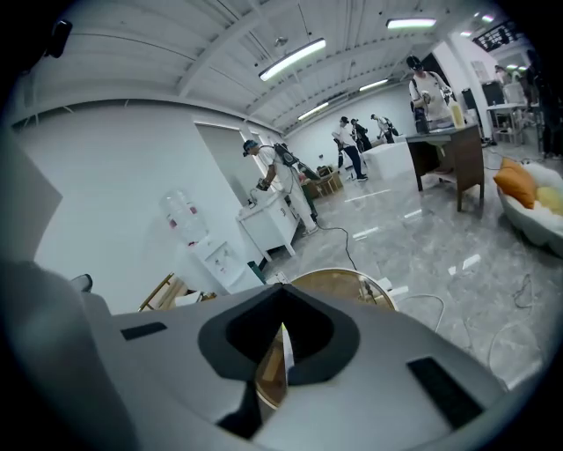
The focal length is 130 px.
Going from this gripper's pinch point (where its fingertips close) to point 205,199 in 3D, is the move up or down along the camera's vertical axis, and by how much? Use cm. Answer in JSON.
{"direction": "up", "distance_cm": 31.5}

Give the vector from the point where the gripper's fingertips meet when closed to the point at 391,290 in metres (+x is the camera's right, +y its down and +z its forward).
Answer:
(0.751, 0.424, 0.604)

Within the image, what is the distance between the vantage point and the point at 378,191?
7.017 ft

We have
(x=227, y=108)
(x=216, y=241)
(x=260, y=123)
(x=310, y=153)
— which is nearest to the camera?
(x=216, y=241)

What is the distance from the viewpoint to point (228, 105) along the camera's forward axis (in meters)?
2.29

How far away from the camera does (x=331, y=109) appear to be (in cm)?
382.8

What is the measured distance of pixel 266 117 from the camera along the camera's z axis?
3702 mm

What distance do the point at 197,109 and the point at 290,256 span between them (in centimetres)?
300.6

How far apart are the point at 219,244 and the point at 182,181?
904 millimetres

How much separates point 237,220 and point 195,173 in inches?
32.82

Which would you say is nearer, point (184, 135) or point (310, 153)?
point (184, 135)

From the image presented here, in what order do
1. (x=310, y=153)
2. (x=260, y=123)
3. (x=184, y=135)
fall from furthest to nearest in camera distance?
(x=310, y=153)
(x=260, y=123)
(x=184, y=135)

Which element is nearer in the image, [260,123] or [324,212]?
[324,212]

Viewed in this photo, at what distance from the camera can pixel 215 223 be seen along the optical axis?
4.860ft

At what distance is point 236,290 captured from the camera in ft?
3.30

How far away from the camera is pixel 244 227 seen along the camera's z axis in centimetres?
183.8

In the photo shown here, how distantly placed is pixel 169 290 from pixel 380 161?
3635 mm

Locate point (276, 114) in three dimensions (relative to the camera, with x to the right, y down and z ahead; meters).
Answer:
(-0.257, -3.647, 3.860)

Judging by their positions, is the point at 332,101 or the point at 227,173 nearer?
the point at 227,173

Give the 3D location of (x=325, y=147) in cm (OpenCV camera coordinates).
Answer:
(151.2, -272.6, 445.2)

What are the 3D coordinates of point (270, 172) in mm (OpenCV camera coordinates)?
(-202, -726, 1899)

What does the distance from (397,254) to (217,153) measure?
2928mm

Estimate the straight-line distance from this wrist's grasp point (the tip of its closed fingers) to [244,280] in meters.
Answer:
1.16

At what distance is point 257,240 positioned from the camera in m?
1.89

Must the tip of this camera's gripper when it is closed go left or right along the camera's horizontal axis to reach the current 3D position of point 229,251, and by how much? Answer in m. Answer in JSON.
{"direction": "left", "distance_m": 0.465}

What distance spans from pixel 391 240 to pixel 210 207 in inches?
79.01

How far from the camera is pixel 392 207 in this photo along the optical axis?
4.966ft
